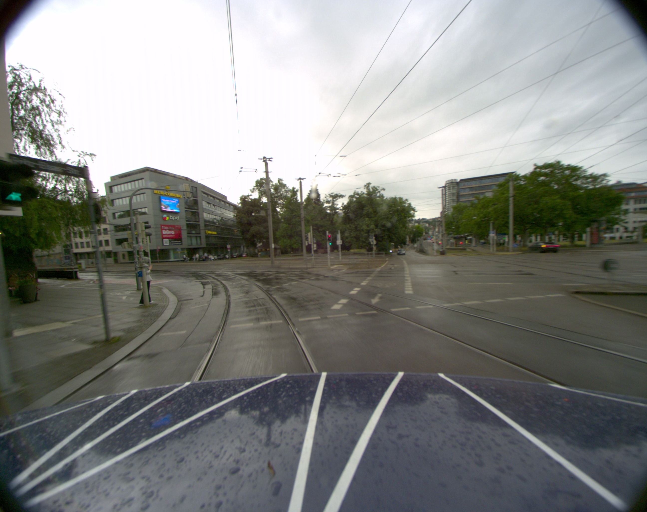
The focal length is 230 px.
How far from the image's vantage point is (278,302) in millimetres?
8128

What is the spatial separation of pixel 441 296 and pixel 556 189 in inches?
1872

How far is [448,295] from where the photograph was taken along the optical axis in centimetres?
783

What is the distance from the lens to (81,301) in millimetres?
10418

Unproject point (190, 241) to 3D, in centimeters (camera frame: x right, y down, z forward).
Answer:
(-3275, -412, 5550)

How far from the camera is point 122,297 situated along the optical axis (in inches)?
430

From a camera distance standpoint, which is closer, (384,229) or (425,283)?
(425,283)

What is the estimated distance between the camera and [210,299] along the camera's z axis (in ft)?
31.6

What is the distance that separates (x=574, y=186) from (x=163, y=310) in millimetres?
56175

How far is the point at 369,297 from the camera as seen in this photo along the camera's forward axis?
317 inches

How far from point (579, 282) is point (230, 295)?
14947 mm

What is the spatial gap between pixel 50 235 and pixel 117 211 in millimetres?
43532

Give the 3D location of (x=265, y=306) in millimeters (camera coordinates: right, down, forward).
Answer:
(-2006, 1597, 7642)

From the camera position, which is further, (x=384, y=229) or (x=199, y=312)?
(x=384, y=229)

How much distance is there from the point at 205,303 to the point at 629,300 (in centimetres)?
1285

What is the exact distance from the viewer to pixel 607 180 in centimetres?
3553

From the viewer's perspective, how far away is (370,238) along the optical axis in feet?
140

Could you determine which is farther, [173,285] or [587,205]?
[587,205]

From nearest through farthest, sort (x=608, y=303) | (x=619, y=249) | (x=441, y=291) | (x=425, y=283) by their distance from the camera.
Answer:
(x=608, y=303), (x=441, y=291), (x=425, y=283), (x=619, y=249)

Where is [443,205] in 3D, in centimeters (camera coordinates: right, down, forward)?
(1995, -881, 3819)

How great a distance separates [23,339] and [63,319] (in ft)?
6.98

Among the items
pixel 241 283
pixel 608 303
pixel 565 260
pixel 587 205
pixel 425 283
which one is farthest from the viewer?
pixel 587 205

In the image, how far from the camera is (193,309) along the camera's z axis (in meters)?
7.84
